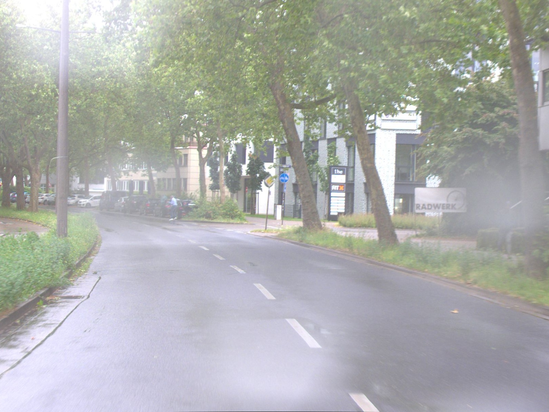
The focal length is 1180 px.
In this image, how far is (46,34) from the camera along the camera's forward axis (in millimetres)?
71716

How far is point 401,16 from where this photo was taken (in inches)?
1215

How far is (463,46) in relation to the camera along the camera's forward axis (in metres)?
30.9

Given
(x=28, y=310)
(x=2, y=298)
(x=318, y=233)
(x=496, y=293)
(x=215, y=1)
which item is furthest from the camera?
(x=318, y=233)

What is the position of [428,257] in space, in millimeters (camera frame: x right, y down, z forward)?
(3435, 1142, 26186)

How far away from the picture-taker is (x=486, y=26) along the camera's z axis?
96.3ft

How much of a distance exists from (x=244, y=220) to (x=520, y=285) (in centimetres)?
5610

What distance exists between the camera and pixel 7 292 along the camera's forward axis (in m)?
13.4

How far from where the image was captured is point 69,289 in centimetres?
2025

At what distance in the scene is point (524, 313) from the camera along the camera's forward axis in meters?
17.1

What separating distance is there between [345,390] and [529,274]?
10941 mm

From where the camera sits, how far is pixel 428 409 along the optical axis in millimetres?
9008

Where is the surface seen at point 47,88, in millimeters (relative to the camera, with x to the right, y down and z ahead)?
(-13740, -7093, 71152)

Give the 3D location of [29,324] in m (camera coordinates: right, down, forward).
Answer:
(-3.08, 1.49, 14.79)

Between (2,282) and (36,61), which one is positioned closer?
(2,282)

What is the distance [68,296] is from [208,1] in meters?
12.3

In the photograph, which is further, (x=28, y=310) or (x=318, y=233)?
(x=318, y=233)

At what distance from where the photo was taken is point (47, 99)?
71.1 m

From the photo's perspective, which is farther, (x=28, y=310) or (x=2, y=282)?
(x=28, y=310)

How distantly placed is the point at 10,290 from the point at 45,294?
338 centimetres

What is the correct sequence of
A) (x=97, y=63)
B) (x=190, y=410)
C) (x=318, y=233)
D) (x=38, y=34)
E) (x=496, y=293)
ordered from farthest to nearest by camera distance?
(x=97, y=63) → (x=38, y=34) → (x=318, y=233) → (x=496, y=293) → (x=190, y=410)

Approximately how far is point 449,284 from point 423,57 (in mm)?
9159

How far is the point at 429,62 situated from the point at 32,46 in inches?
1927
